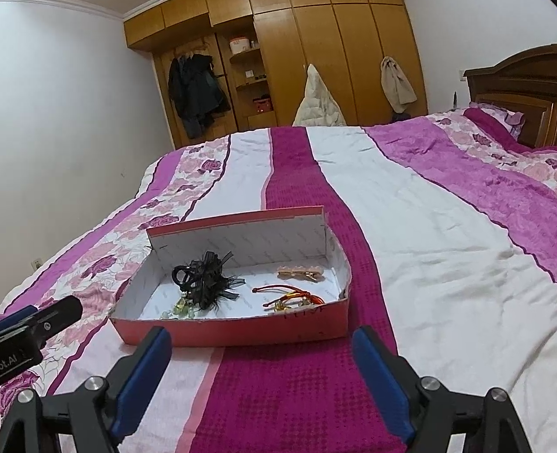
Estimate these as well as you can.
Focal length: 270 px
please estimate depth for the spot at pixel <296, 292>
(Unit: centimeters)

Looks like 32.3 centimeters.

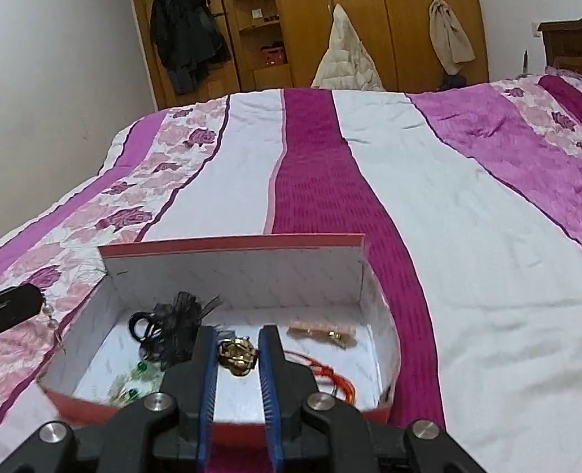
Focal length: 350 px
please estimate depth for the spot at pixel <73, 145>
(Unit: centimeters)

Looks like 192.0 centimeters.

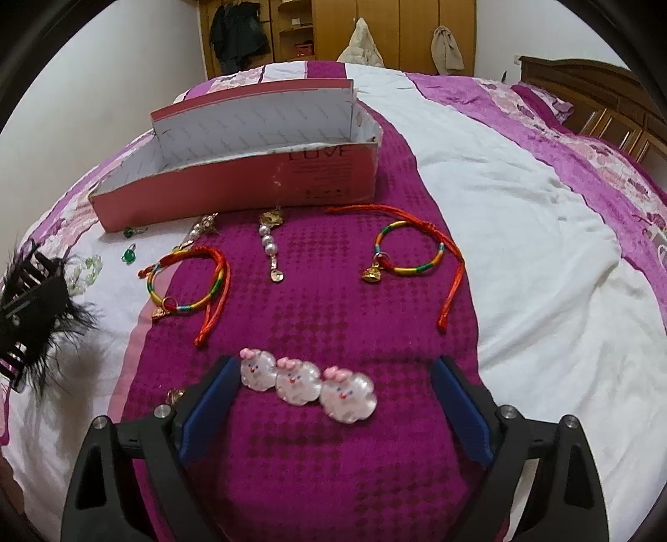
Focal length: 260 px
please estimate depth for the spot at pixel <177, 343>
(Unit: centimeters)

Looks like 10.8 centimeters.

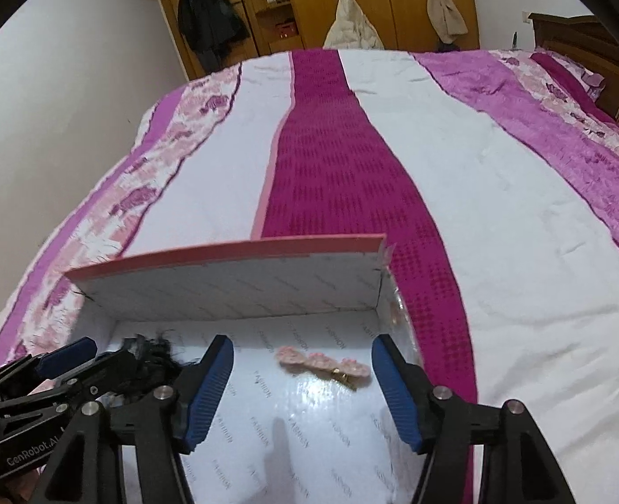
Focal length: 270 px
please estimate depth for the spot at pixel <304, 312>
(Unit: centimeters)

Looks like 20.4 centimeters.

